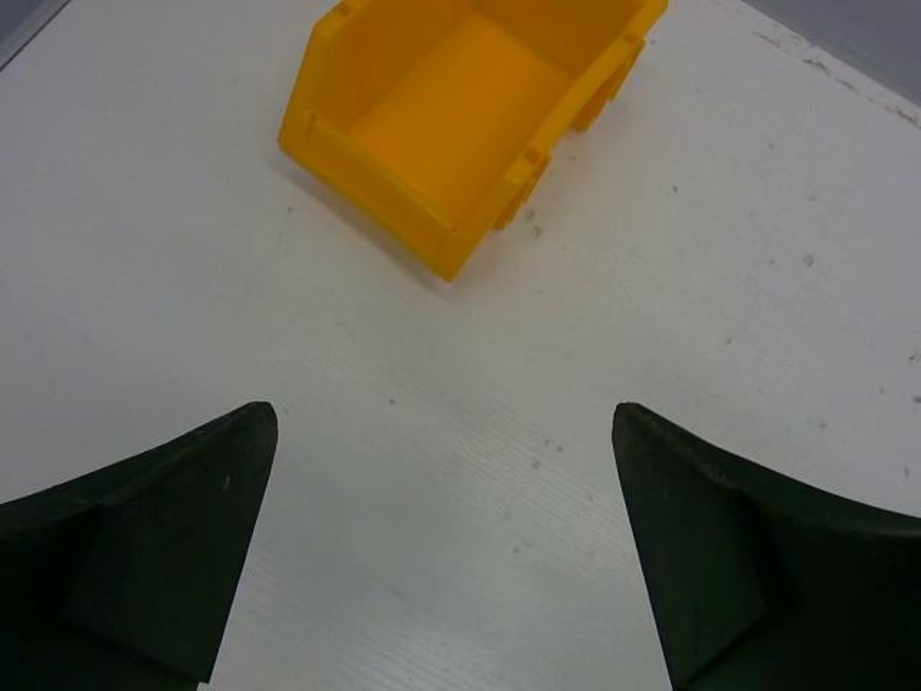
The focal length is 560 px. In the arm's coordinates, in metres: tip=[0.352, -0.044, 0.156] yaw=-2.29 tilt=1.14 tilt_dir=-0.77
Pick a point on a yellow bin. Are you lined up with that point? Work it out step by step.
Yellow bin: pixel (461, 114)
Spot straight below the gripper: (413, 480)
Error right in the image ≈ 0.022 m
Error up in the image ≈ 0.220 m
Image right, in the arm's axes = (cos(yaw), sin(yaw)) = (cos(-2.29), sin(-2.29)) = (-0.659, -0.752)
Image up, in the arm's axes = (-sin(yaw), cos(yaw)) = (0.752, -0.659)
Move = error right × image right + error up × image up = 0.022 × (-0.659, -0.752) + 0.220 × (0.752, -0.659) = (0.151, -0.162) m
Goal = tip + move = (0.352, -0.044) + (0.151, -0.162) = (0.503, -0.206) m
Distance to move = √(0.151² + (-0.162)²) = 0.221 m
Lined up (within 0.02 m)? 0.221 ≥ 0.02, so no
